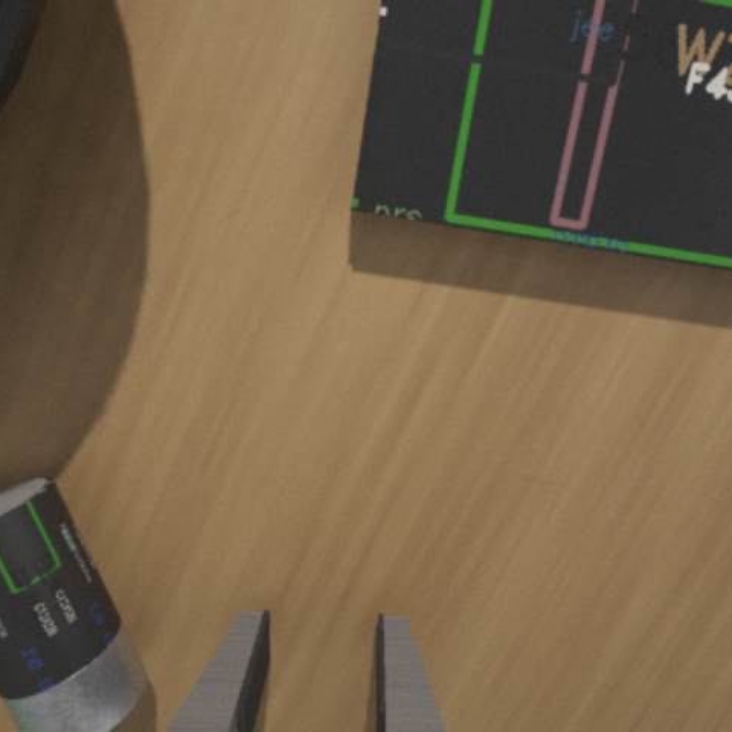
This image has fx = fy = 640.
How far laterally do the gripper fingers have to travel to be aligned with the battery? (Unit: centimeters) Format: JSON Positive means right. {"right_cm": -5.3}
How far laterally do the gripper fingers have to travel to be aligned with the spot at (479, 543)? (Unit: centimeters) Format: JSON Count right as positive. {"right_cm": 3.6}
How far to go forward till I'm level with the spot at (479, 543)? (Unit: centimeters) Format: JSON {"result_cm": 0.5}
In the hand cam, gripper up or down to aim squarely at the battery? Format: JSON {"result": "up"}
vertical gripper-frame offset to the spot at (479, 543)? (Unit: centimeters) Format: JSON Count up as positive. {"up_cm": 2.1}
